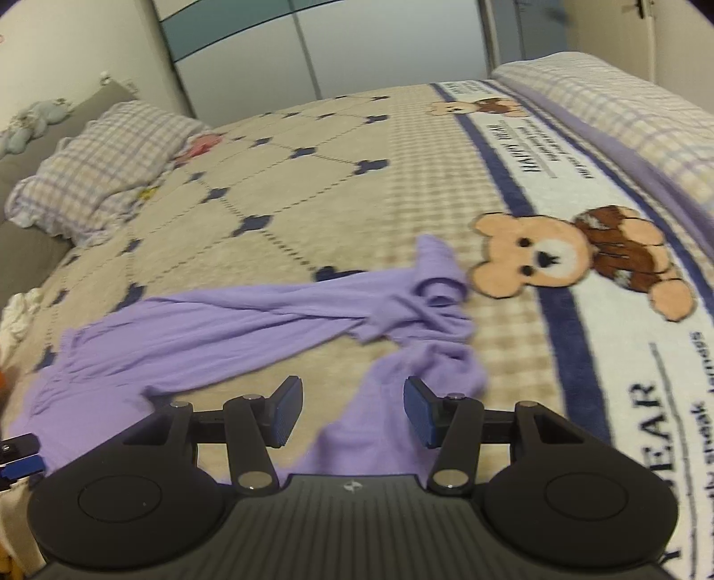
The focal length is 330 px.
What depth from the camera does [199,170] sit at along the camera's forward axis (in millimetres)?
796

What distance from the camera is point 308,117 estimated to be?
2.954ft

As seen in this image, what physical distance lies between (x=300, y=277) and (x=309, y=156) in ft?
1.289

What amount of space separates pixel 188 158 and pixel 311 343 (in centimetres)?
96.2

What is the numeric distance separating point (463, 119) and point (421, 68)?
3.323 ft

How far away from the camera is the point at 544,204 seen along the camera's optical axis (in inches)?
13.00

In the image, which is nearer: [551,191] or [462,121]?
[551,191]

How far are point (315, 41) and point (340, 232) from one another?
150.6 centimetres

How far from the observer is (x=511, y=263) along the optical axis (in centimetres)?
27.8

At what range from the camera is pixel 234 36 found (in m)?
1.243

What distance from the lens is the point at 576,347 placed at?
20.3cm

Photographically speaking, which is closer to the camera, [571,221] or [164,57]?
[571,221]

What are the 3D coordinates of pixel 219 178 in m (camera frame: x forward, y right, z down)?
(0.676, -0.301, -0.284)

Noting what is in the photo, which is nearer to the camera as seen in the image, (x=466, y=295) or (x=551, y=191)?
(x=466, y=295)

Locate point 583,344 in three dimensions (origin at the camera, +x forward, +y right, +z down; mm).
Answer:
(203, 172, 31)

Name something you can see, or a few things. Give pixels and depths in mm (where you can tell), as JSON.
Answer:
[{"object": "checked pillow", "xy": [98, 169], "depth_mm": 674}, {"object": "checked quilt", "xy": [625, 116]}, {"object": "trouser legs", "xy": [250, 321], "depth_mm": 297}]

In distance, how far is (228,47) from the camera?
129.1 centimetres

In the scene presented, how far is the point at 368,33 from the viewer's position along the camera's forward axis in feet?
3.942
